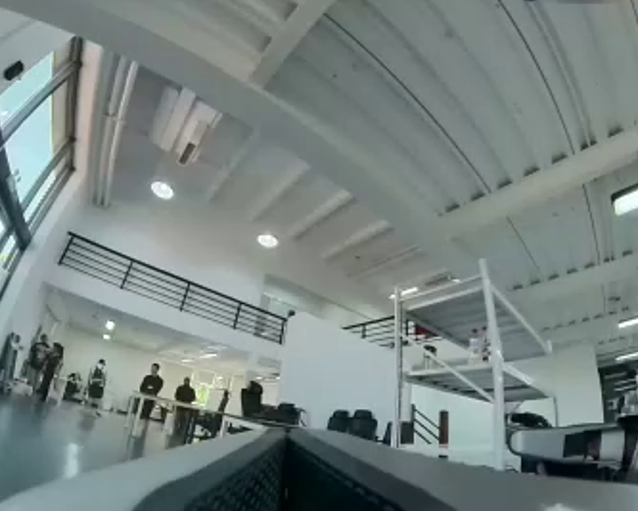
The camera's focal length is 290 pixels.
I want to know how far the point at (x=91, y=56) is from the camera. ~2979 mm.
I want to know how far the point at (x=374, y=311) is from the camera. ~8623 mm.
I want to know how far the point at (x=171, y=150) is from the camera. ~5334 mm.
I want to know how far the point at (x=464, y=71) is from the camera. ~1552 mm.
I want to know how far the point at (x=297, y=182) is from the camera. ~6467 mm.
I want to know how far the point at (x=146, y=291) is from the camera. ~5933 mm.
